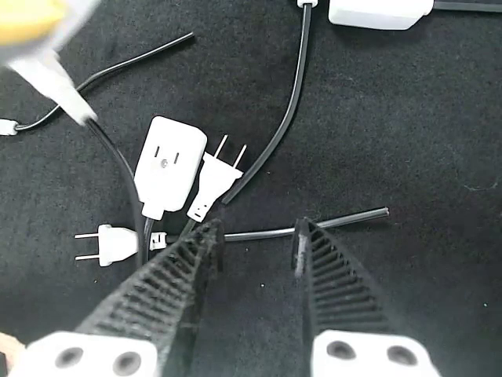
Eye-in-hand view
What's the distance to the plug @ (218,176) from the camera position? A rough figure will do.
20 centimeters.
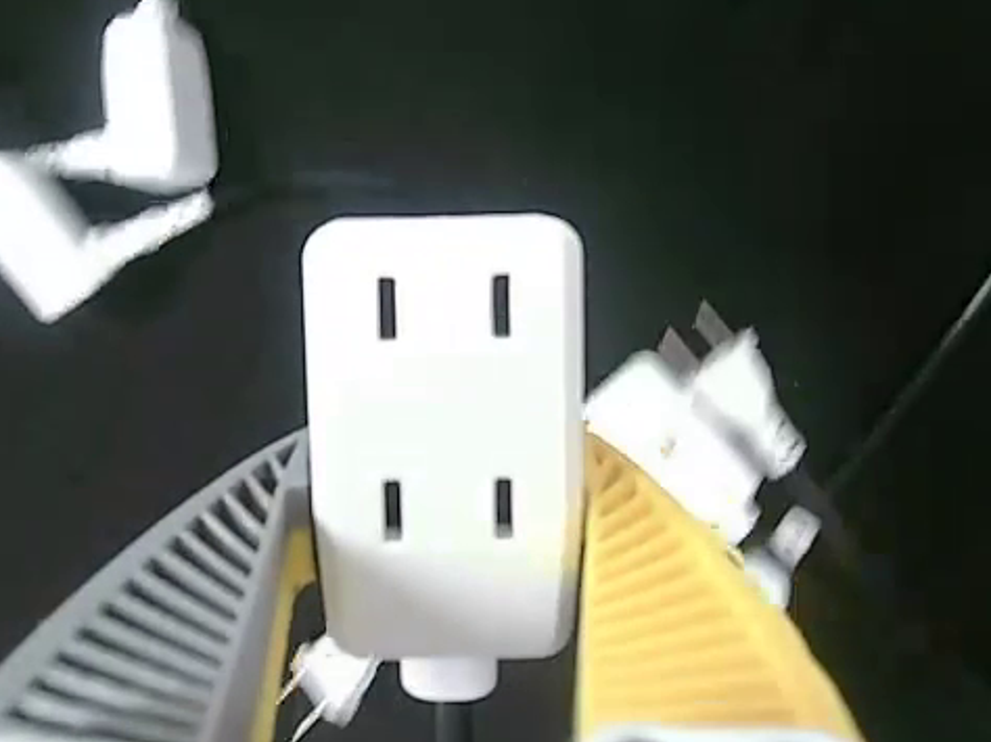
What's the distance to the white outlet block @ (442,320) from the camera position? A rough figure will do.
11 centimeters.
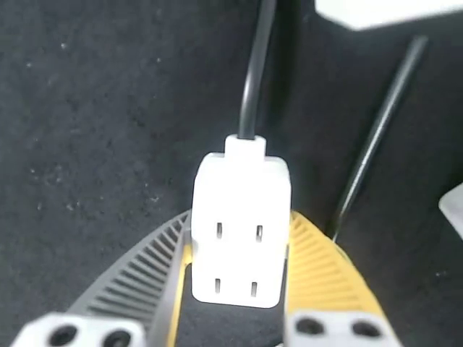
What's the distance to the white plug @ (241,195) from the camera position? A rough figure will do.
9 centimeters.
